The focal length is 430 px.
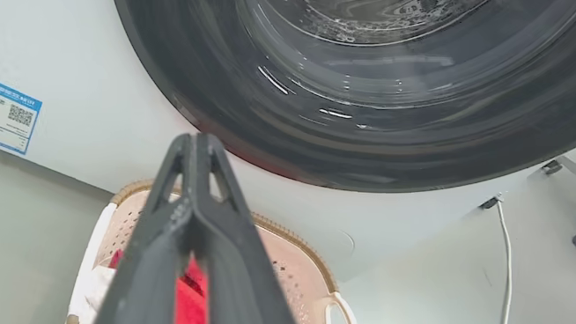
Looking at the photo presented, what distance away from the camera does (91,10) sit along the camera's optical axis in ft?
1.199

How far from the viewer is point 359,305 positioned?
0.792 m

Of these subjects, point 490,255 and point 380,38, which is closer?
point 380,38

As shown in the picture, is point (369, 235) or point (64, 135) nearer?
point (64, 135)

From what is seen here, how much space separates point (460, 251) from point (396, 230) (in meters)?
0.565

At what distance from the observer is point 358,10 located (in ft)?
1.423

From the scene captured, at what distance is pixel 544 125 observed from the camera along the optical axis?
1.508 ft

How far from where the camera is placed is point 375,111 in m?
0.460

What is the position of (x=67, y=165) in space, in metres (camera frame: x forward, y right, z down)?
(0.523, -0.287, 0.006)

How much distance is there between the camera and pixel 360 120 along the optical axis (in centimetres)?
45.9

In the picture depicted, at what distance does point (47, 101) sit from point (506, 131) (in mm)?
482

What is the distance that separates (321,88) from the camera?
439 mm

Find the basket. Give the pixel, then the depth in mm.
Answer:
(302, 272), 548 mm

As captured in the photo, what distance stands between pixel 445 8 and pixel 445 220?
28.0 centimetres

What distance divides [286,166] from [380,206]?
6.68 inches

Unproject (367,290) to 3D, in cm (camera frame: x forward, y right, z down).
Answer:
(82.8, 13.7, 22.8)

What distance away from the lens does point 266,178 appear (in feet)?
1.786

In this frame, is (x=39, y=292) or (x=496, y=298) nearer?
(x=39, y=292)
